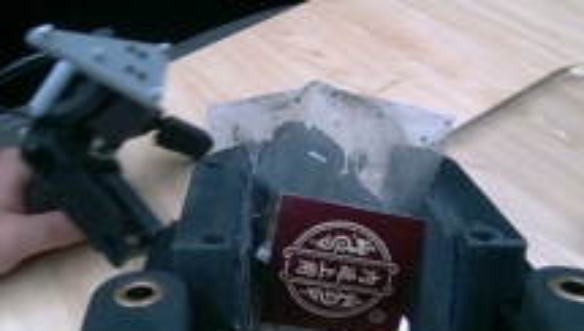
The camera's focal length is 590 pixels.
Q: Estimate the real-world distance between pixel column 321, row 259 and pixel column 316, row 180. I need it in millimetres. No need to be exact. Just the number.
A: 13
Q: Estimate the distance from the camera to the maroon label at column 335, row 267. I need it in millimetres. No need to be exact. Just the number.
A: 89
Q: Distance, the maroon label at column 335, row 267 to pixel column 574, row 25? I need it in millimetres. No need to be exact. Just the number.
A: 488
